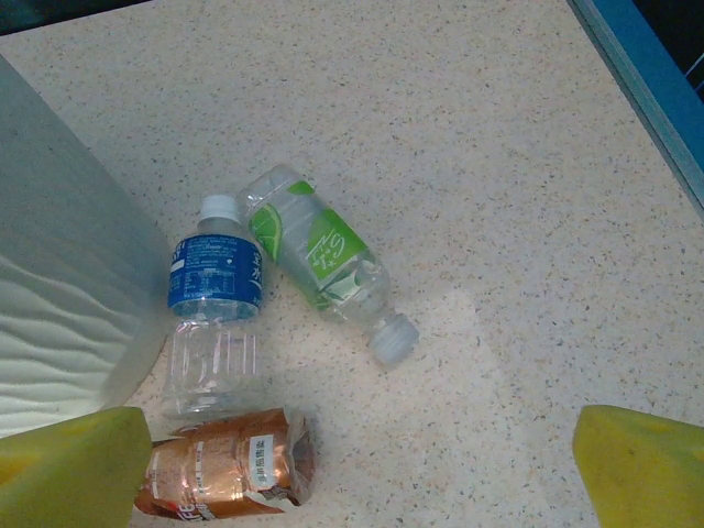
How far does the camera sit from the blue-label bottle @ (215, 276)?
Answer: The blue-label bottle @ (215, 276) appears at a camera distance of 284 millimetres.
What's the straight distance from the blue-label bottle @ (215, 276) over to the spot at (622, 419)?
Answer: The Euclidean distance from the blue-label bottle @ (215, 276) to the spot at (622, 419) measures 249 millimetres.
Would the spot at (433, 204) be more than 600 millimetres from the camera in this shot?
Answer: Nope.
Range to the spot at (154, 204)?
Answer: In camera coordinates, the spot at (154, 204) has a depth of 379 millimetres.
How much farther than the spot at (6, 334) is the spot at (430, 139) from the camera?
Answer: Relative to the spot at (6, 334), the spot at (430, 139) is further back by 191 millimetres.
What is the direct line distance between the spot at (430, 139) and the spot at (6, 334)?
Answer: The straight-line distance between the spot at (430, 139) and the spot at (6, 334) is 328 millimetres.
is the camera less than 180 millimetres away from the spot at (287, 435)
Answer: Nope.
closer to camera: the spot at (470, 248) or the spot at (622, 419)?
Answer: Comparing the spot at (470, 248) and the spot at (622, 419), the smaller distance from the camera belongs to the spot at (622, 419).
